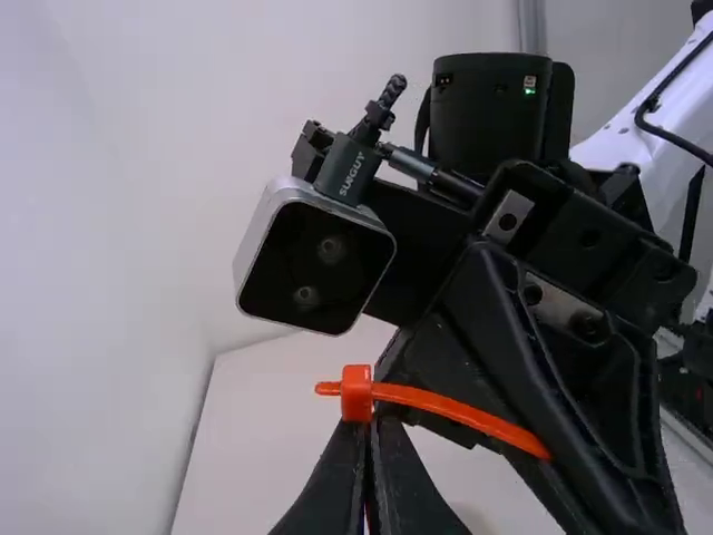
Which one is more distant from the lens: the point at (479, 425) or the point at (298, 48)? the point at (298, 48)
Please tell me the depth of the point at (49, 322) as seen from the camera. about 51.4 centimeters
Could you estimate how far the point at (469, 310) is from the camera? about 12.3 centimeters
What is the direct line distance between the point at (162, 252) and the point at (469, 310)? about 87.5 centimeters
Which one's further back, the point at (466, 430) or the point at (162, 252)? the point at (162, 252)
Could you estimate how far the point at (526, 103) is from the camera? about 20.0 centimeters
